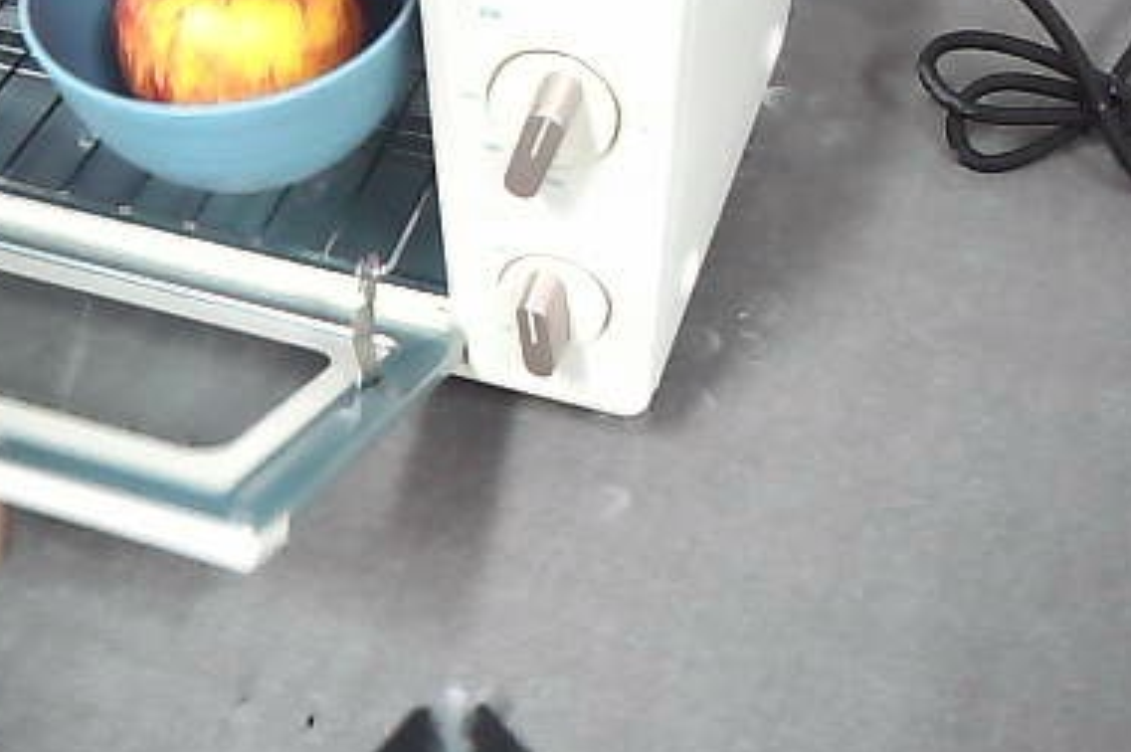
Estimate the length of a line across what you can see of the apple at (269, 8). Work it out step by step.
Actual span ≈ 7.3 cm
Edge pixels: (114, 8), (359, 8)
Span in pixels = 359 - 114 = 245 px
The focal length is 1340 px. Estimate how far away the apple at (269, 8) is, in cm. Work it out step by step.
Distance = focal length * actual span / span in pixels = 1340 * 7.3 / 245 = 39.9 cm
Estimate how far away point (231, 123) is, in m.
0.38
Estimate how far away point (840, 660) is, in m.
0.43
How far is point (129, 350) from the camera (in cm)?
52.7
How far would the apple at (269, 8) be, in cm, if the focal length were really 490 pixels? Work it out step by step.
Distance = focal length * actual span / span in pixels = 490 * 7.3 / 245 = 14.6 cm
